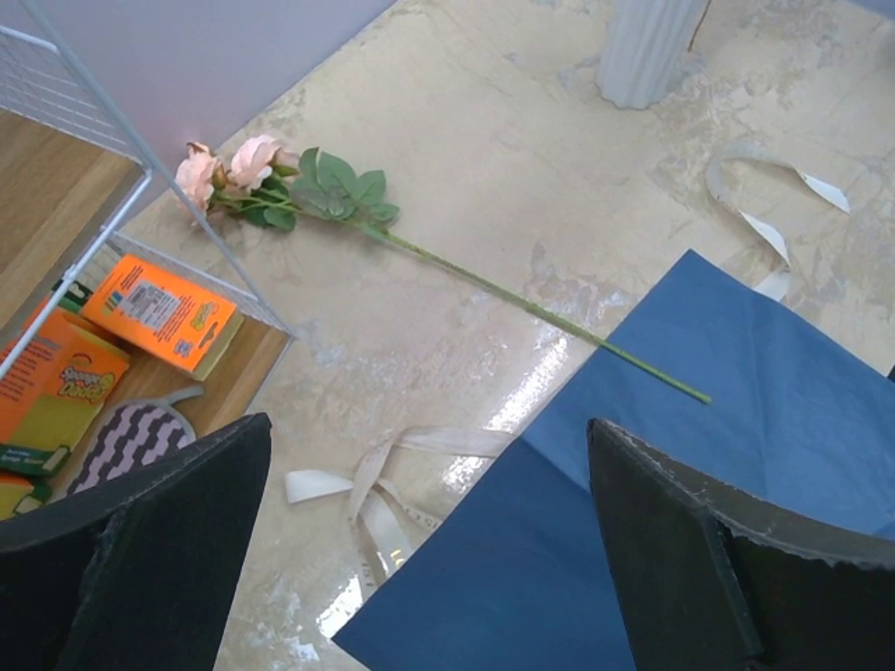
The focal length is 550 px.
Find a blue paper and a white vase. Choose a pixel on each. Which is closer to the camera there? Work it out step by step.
Blue paper: pixel (508, 590), depth ~ 38.3 cm
White vase: pixel (650, 31), depth ~ 53.1 cm
Depths: 38.3 < 53.1
Closer: blue paper
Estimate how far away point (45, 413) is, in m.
0.444
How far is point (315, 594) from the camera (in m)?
0.448
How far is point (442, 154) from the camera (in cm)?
61.1
